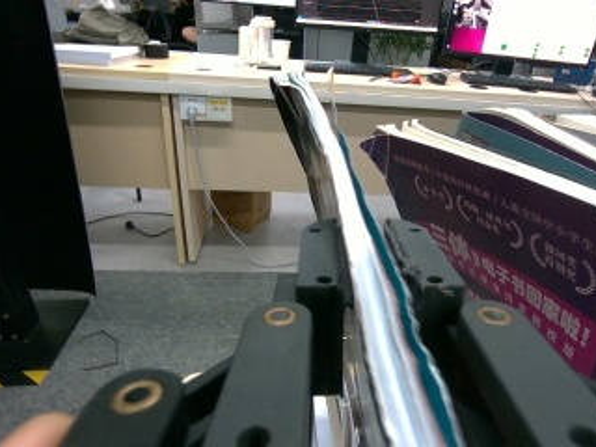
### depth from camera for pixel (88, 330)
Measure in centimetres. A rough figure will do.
Around 132 centimetres.

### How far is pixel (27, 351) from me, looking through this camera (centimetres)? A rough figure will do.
Close to 122 centimetres.

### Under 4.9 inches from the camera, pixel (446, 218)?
No.

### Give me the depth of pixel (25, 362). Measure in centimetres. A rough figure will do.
Around 119 centimetres.

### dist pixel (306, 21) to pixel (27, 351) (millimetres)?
Roughly 1465 millimetres.

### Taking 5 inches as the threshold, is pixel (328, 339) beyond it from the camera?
No.

